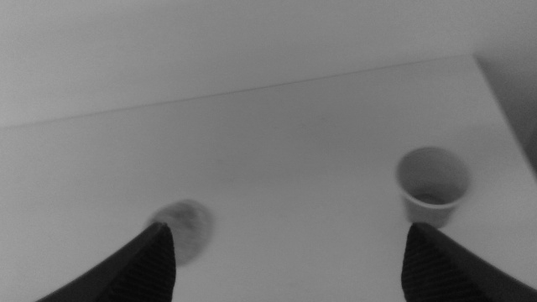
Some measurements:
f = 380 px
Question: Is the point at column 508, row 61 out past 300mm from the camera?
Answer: Yes.

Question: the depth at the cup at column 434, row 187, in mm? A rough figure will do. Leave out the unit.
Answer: 417

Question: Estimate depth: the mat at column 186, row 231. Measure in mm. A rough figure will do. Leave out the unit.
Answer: 484

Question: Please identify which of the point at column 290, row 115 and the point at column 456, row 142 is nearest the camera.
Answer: point at column 456, row 142

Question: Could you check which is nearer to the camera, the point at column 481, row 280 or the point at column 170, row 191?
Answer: point at column 481, row 280

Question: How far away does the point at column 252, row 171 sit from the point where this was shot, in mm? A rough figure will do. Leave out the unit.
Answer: 524

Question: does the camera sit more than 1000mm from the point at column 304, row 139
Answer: No.

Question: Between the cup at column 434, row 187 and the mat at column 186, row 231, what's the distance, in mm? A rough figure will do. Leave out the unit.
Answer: 300

